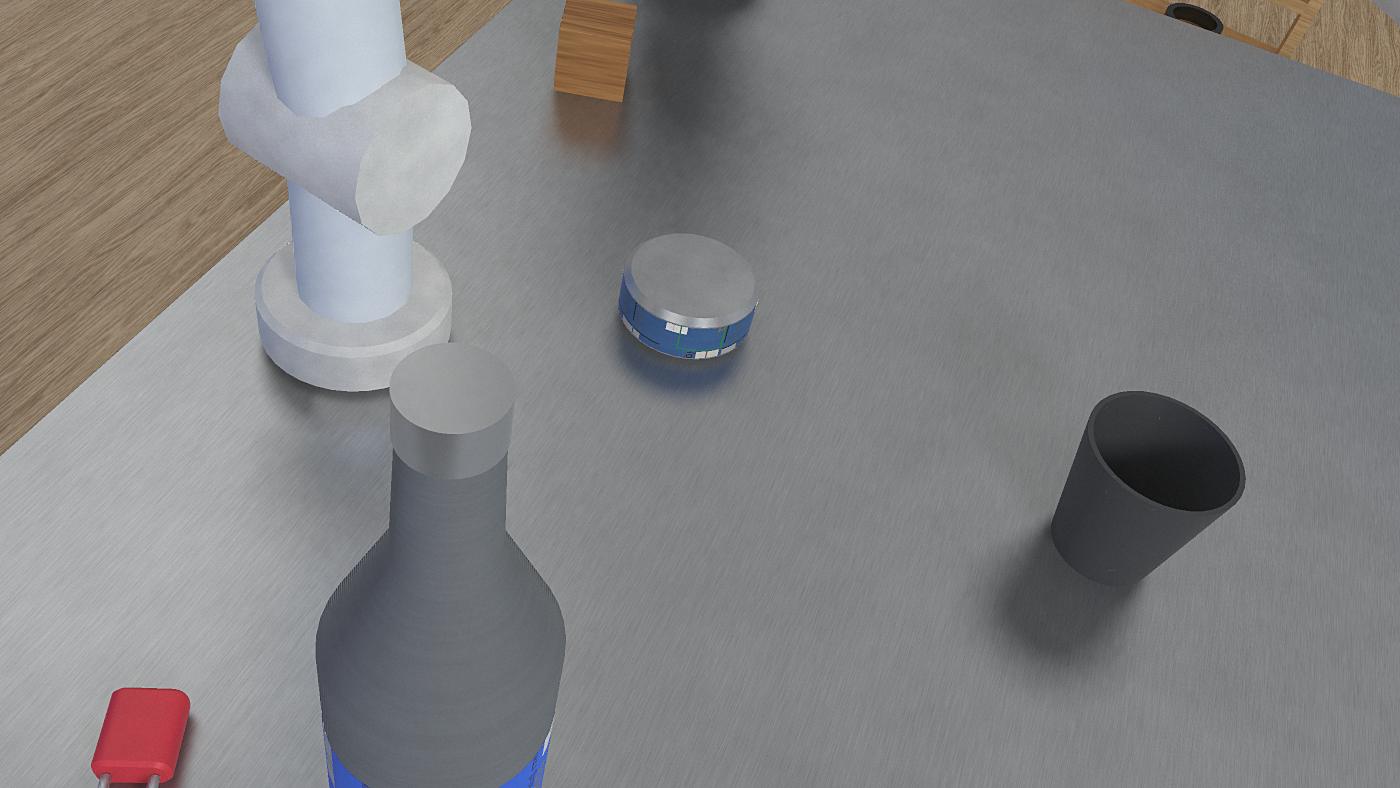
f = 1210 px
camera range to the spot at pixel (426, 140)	59.1 centimetres.
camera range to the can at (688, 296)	72.6 centimetres.
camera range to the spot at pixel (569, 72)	89.6 centimetres.
